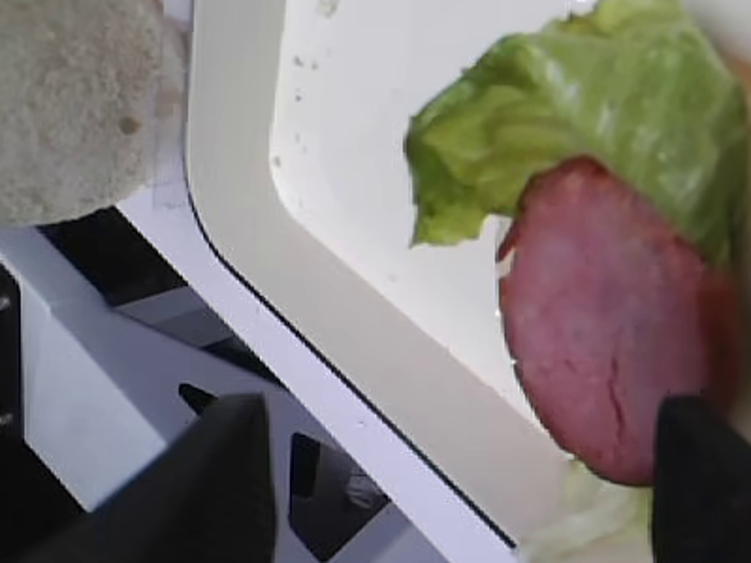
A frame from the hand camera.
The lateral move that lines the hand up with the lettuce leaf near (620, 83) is one inch right.
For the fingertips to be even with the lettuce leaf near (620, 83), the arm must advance two inches.
